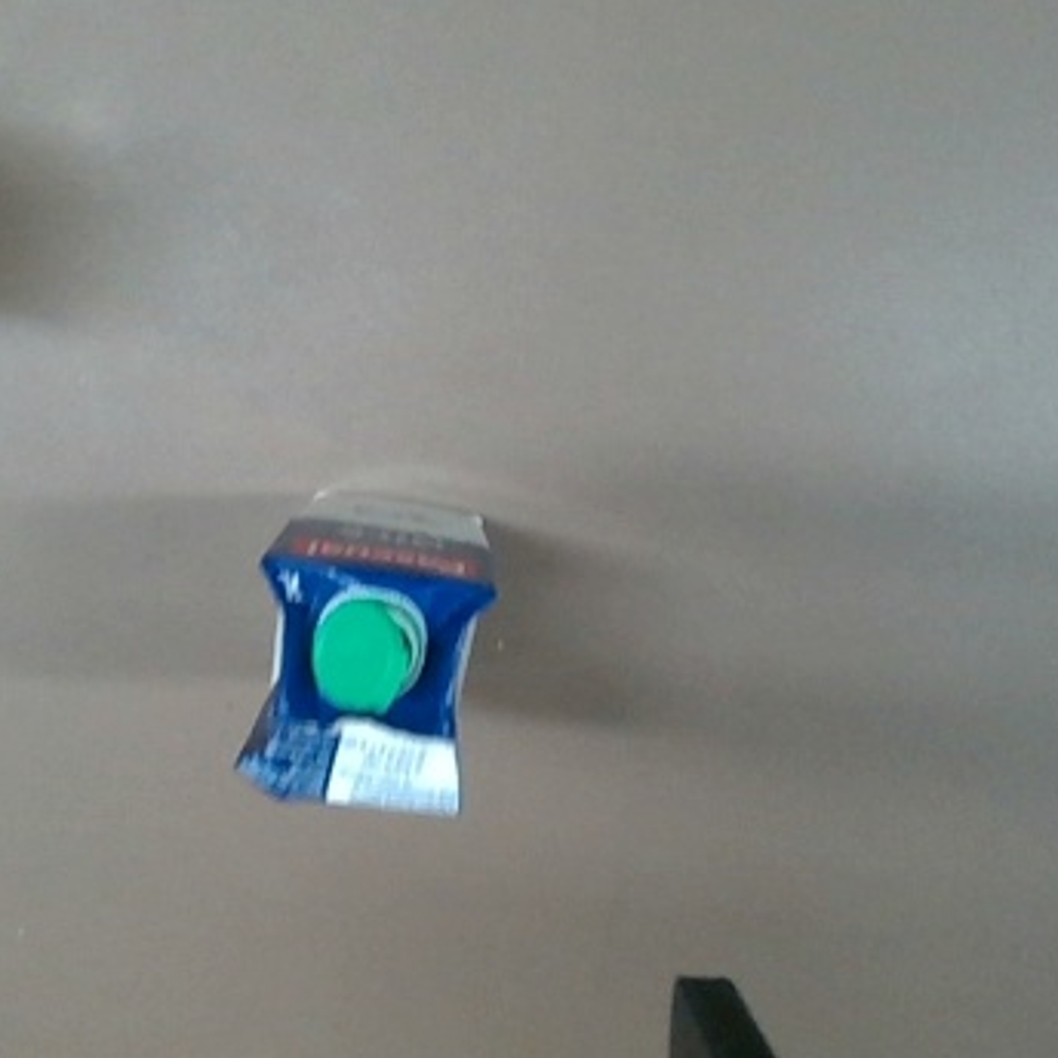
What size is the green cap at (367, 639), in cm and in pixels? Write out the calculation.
Actual span ~ 3.4 cm
Endpoints: (367, 595), (367, 711)
Span in pixels = 711 - 595 = 116 px
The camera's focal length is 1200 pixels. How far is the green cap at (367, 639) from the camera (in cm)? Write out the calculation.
Distance from the camera = focal length * actual span / span in pixels = 1200 * 3.4 / 116 = 35.2 cm
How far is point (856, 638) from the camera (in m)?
0.545
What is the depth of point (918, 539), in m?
0.535
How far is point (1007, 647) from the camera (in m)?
0.543
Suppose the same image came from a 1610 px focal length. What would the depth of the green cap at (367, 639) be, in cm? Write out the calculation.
Distance from the camera = focal length * actual span / span in pixels = 1610 * 3.4 / 116 = 47.2 cm
